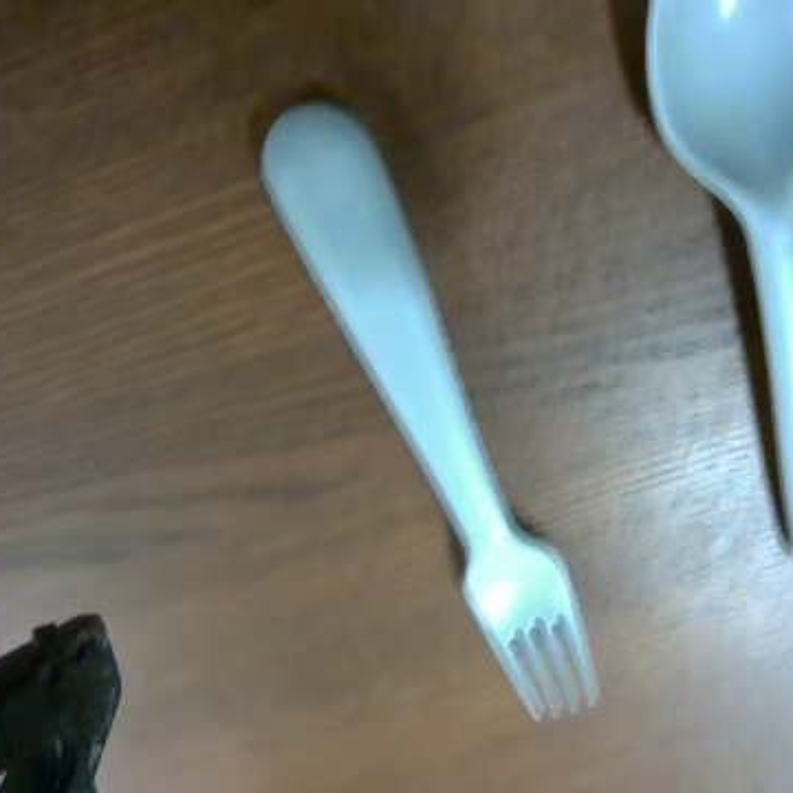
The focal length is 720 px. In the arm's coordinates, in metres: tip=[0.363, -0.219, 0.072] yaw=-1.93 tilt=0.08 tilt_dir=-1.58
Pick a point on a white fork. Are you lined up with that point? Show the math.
White fork: at (320, 166)
Spot straight below the gripper: (434, 420)
Gap right in the image: about -0.022 m
Gap up in the image: about 0.056 m
Image right, in the arm's axes = (cos(yaw), sin(yaw)) = (cos(-1.93), sin(-1.93)) = (-0.352, -0.936)
Image up, in the arm's axes = (-sin(yaw), cos(yaw)) = (0.936, -0.352)
Move = gap right * image right + gap up * image up = -0.022 * (-0.352, -0.936) + 0.056 * (0.936, -0.352) = (0.060, 0.001) m
Target = tip + move = (0.363, -0.219) + (0.060, 0.001) = (0.423, -0.218) m
Length of the move = sqrt(0.060^2 + 0.001^2) = 0.060 m
Lined up (within 0.02 m)? 0.060 >= 0.02, so no
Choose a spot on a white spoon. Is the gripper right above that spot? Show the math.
White spoon: at (736, 51)
Spot straight below the gripper: (434, 420)
Gap right in the image: about 0.057 m
Gap up in the image: about 0.077 m
Image right, in the arm's axes = (cos(yaw), sin(yaw)) = (cos(-1.93), sin(-1.93)) = (-0.352, -0.936)
Image up, in the arm's axes = (-sin(yaw), cos(yaw)) = (0.936, -0.352)
Move = gap right * image right + gap up * image up = 0.057 * (-0.352, -0.936) + 0.077 * (0.936, -0.352) = (0.052, -0.080) m
Target = tip + move = (0.363, -0.219) + (0.052, -0.080) = (0.415, -0.299) m
Length of the move = sqrt(0.052^2 + (-0.080)^2) = 0.095 m
Lined up (within 0.02 m)? 0.095 >= 0.02, so no
